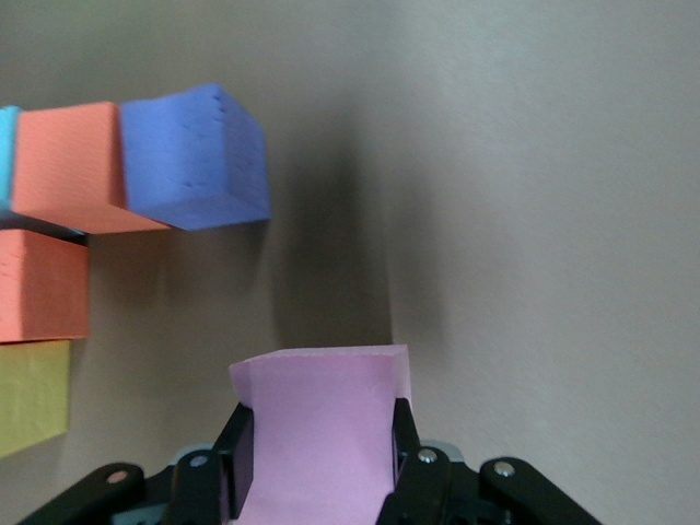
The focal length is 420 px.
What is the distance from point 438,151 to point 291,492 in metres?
0.20

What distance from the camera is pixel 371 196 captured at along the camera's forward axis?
0.26 m

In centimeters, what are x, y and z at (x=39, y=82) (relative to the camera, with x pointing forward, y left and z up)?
(32.4, 24.2, 14.0)

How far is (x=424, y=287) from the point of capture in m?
0.25

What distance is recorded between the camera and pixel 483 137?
0.832 feet

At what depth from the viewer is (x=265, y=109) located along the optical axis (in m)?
0.28

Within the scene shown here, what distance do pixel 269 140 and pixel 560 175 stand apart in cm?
18.1

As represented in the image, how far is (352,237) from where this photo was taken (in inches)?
10.25

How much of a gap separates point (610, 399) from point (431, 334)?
0.10 metres

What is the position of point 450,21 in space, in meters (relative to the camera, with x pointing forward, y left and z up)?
(0.268, -0.062, 0.155)

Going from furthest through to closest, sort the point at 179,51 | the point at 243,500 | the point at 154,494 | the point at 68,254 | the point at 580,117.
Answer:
the point at 179,51 > the point at 68,254 > the point at 580,117 > the point at 243,500 > the point at 154,494

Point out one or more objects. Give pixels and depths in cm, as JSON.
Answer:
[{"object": "pink cube", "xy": [318, 432], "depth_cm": 14.6}]

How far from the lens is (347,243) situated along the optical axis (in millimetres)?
261

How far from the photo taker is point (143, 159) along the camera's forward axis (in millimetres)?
227

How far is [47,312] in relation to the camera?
0.817 feet

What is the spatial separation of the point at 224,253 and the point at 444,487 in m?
0.21

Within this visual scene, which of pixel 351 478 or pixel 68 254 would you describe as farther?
pixel 68 254

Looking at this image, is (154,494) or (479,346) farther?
(479,346)
